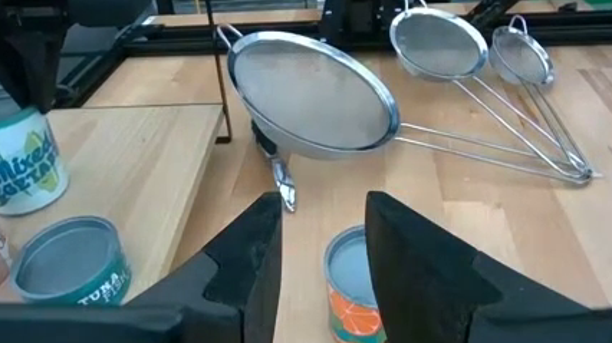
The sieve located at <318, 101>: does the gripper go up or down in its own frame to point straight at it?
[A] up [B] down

B

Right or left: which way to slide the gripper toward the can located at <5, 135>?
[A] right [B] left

B

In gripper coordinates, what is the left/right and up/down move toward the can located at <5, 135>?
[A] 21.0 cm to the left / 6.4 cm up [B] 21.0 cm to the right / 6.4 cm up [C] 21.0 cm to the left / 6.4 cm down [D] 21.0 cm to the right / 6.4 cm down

C

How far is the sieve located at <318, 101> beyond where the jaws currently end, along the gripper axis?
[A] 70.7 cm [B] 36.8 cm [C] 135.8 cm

B

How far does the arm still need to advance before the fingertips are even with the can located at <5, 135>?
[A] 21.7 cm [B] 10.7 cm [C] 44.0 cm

A

